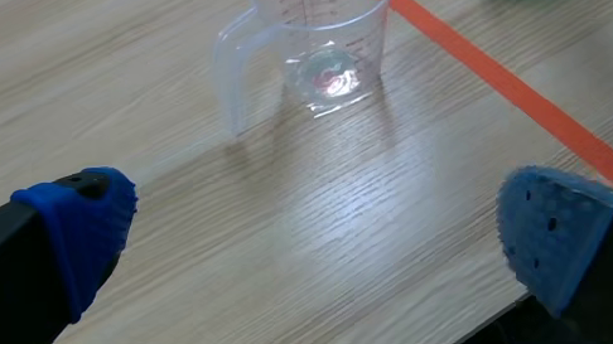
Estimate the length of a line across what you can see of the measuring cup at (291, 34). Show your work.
Actual size ≈ 11.0 cm
Edge pixels: (214, 53), (386, 12)
Apparent size = √((386 − 214)² + (53 − 12)²) = 177 px
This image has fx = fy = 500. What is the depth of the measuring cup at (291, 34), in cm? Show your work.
Depth = focal length × actual size / apparent size = 500 × 11.0 / 177 = 31.1 cm
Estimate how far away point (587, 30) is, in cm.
36.9
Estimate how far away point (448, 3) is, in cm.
41.1
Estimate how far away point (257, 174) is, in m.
0.348
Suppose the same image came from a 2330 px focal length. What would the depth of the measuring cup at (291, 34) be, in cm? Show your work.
Depth = focal length × actual size / apparent size = 2330 × 11.0 / 177 = 144.8 cm
